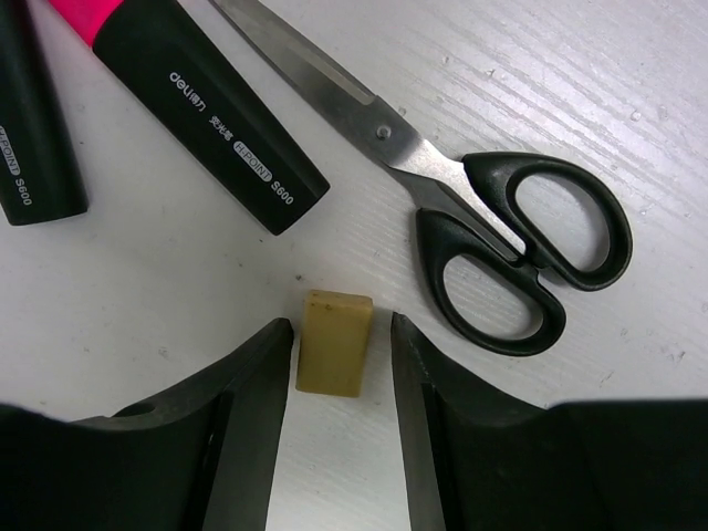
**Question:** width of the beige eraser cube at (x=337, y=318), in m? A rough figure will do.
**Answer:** 0.02 m.

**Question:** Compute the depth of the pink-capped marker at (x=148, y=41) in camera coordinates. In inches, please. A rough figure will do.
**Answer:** 5 in.

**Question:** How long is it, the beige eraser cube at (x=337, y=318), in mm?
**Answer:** 34 mm.

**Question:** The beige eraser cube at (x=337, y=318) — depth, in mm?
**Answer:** 138 mm.

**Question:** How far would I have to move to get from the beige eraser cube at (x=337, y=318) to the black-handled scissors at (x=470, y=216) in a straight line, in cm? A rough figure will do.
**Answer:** 5 cm.

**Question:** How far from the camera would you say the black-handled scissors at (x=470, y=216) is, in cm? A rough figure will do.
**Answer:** 14 cm.

